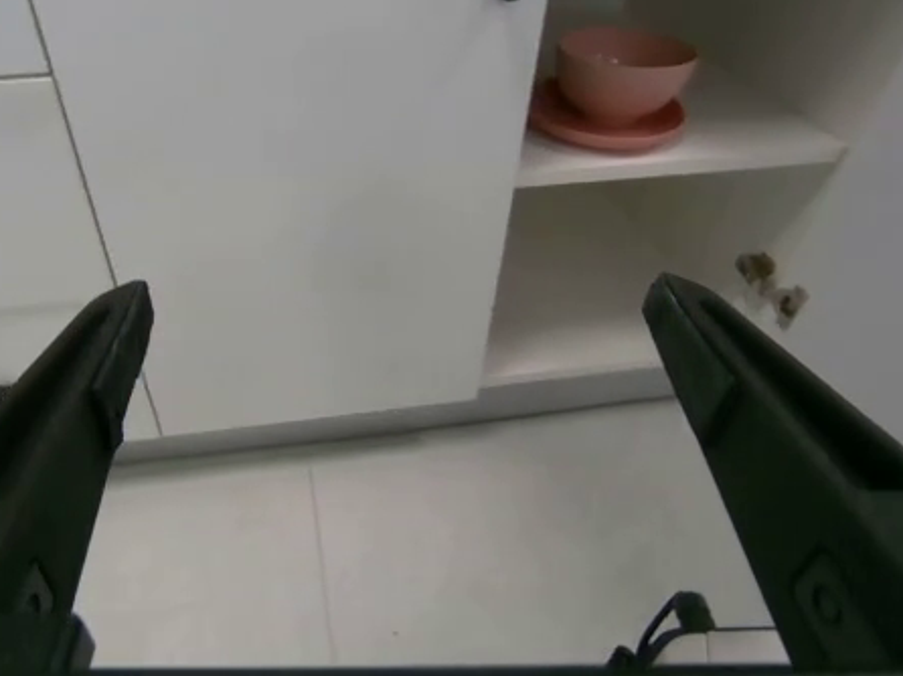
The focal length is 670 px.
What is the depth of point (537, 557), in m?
0.793
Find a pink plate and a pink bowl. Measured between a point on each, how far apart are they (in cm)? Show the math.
Pink plate: at (557, 120), depth ~ 70.4 cm
Pink bowl: at (608, 77), depth ~ 67.4 cm
Offset in the image plane ~ 5.5 cm
Depth offset = 70.4 - 67.4 = 3.0 cm
Total distance = sqrt(offset in the image plane**2 + depth offset**2) = sqrt(5.5**2 + 3.0**2) = 6.3 cm
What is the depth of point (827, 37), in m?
0.711
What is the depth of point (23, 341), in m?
0.671
